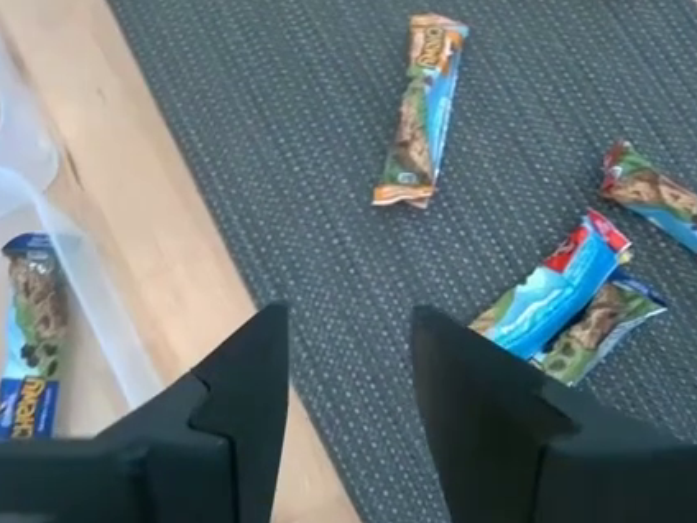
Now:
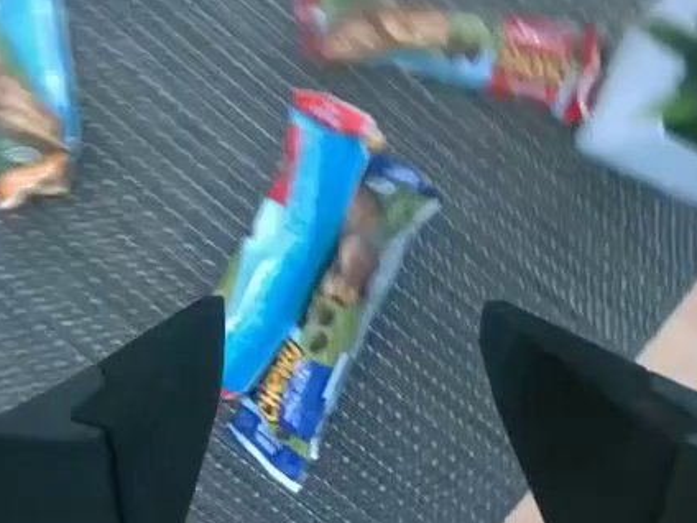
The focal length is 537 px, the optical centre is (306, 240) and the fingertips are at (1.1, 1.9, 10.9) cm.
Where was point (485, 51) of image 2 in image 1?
out of view
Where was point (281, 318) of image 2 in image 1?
[535, 341]
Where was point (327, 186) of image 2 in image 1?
[590, 272]
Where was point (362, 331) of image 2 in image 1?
[583, 374]
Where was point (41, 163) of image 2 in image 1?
[415, 187]
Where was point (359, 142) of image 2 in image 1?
[616, 254]
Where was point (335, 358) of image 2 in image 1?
[566, 379]
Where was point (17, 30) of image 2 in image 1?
[432, 110]
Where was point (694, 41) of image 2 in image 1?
out of view
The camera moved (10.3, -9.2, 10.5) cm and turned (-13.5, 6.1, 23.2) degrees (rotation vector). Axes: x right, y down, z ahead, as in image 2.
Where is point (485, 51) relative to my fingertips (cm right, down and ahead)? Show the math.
Same point in image 1: out of view, so can't triangulate
Depth ≈ 20.7 cm
Right of the camera = (x − centre x) × depth ÷ focal length = (485 − 306) × 20.7 ÷ 537 = 6.9 cm
Down from the camera = (y − centre y) × depth ÷ focal length = (51 − 240) × 20.7 ÷ 537 = -7.3 cm
Offset = (right, down, depth) − fingertips = (6.9, -7.3, 20.7) − (1.1, 1.9, 10.9) = (5.8, -9.2, 9.8) cm
Would closing now pinch that exact spot? no
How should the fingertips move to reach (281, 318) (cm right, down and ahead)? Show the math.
Same point in image 1: (535, 341)
Lens distortion: small
With the camera's turn undone = (535, 341) rotated by (13.5, -6.1, -23.2) degrees = (467, 132)
Parallax in x = 467 − 281 = 186 px
Pixels from centre = 467 − 306 = 161 px
Depth = (focal length × move right − pixels from centre × move ahead) ÷ parallax = (537 × 10.3 − 161 × 10.5) ÷ 186 = (5531.1 − 1690.5) ÷ 186 = 3840.6 ÷ 186 = 20.6 cm
Right of the camera = (x − centre x) × depth ÷ focal length = (281 − 306) × 20.6 ÷ 537 = -1.0 cm
Down from the camera = (y − centre y) × depth ÷ focal length = (318 − 240) × 20.6 ÷ 537 = 3.0 cm
Offset = (right, down, depth) − fingertips = (-1.0, 3.0, 20.6) − (1.1, 1.9, 10.9) = (-2.1, 1.1, 9.7) cm
Would closing now pinch that exact spot? no
